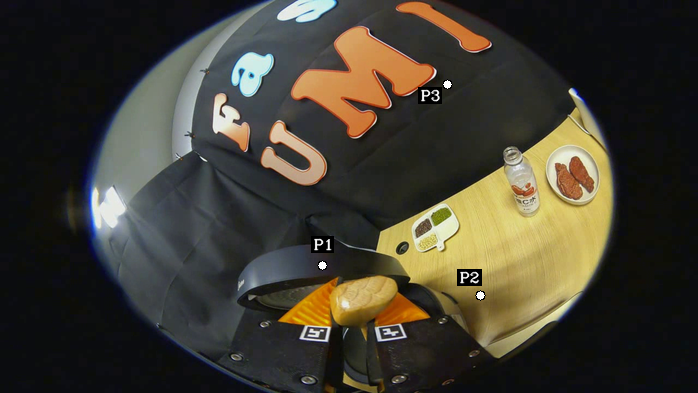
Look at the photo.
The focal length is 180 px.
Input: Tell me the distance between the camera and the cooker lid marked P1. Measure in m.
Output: 0.135 m
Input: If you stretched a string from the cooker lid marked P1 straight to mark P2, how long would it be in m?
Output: 0.355 m
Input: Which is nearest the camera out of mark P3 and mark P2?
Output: mark P2
